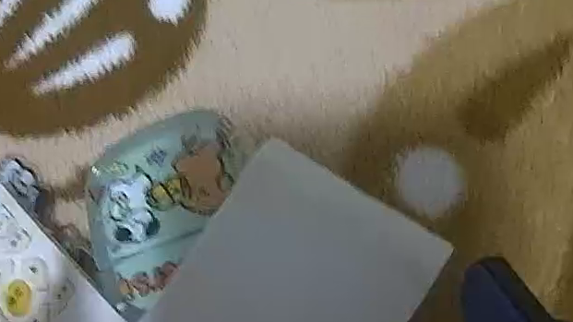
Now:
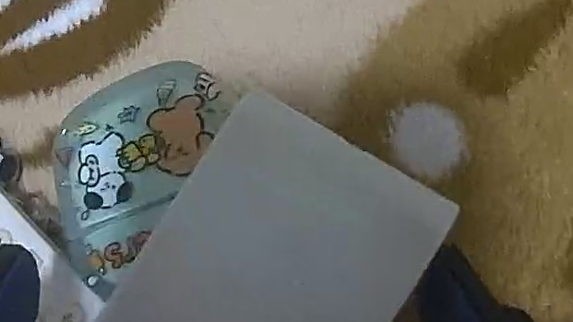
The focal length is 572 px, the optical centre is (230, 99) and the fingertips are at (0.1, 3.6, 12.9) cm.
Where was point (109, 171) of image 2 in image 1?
[138, 208]
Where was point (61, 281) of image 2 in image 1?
[89, 307]
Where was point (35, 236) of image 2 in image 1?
[68, 265]
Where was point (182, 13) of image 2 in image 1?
[205, 60]
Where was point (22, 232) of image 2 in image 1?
[55, 261]
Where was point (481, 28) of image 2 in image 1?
[481, 75]
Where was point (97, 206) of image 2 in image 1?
[126, 239]
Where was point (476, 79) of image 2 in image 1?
[476, 124]
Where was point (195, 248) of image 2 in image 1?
[214, 278]
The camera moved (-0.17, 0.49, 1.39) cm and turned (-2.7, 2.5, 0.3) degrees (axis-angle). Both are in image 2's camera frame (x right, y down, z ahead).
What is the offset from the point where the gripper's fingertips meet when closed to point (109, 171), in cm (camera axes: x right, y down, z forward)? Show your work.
Match in image 1: (138, 208)
Lens distortion: too large to triangulate
Depth ≈ 13.5 cm
Right of the camera = (x − centre x) × depth / focal length = (109 − 230) × 13.5 / 572 = -2.9 cm
Down from the camera = (y − centre y) × depth / focal length = (171 − 99) × 13.5 / 572 = 1.7 cm
From the fingertips = (right, down, depth) − fingertips = (-2.9, 1.7, 13.5) − (0.1, 3.6, 12.9) = (-3.0, -1.9, 0.6) cm
If I closed now, would that point be between the fingertips? maybe
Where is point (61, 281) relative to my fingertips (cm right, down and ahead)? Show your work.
Match in image 1: (89, 307)
Lens distortion: too large to triangulate
Depth ≈ 13.6 cm
Right of the camera ≈ -4.3 cm
Down from the camera ≈ 4.7 cm
From the fingertips = (right, down, depth) − fingertips = (-4.3, 4.7, 13.6) − (0.1, 3.6, 12.9) = (-4.4, 1.1, 0.7) cm
If I closed now, would that point be between the fingertips? maybe
